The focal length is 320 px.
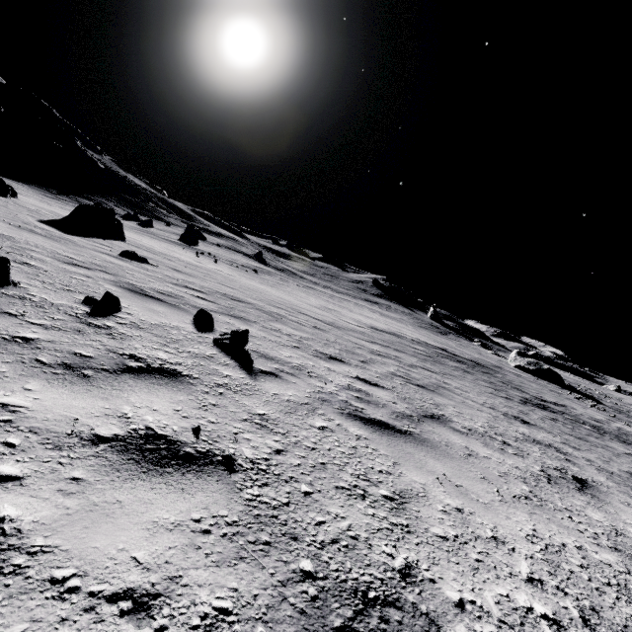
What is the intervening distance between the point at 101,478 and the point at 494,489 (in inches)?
123

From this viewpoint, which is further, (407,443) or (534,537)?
(407,443)

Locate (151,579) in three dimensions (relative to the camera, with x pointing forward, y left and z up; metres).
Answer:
(1.01, 0.52, -0.84)

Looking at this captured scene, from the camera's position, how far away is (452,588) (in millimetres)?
1489

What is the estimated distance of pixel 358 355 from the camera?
8148mm

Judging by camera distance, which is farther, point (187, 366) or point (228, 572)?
point (187, 366)

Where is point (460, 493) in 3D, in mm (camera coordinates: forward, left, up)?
(2570, -1177, -1442)

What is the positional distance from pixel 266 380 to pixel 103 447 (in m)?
1.95

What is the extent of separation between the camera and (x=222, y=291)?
978 centimetres

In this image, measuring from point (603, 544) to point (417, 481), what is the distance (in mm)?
1791

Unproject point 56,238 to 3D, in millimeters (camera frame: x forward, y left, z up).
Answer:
(7379, 6053, 1810)

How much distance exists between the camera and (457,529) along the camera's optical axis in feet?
6.59

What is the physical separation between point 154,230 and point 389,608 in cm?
3776

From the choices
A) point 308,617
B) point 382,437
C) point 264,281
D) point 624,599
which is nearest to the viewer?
point 308,617

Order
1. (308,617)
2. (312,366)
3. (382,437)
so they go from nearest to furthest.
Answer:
(308,617) < (382,437) < (312,366)

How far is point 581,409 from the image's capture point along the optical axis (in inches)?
794

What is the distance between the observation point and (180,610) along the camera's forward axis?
0.95 m

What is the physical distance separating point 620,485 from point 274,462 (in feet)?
22.1

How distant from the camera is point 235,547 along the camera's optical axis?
1.24 m

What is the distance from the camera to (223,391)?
8.80ft

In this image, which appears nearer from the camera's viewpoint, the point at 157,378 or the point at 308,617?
the point at 308,617

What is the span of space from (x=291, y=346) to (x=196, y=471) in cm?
424

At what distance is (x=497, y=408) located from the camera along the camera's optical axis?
28.4ft
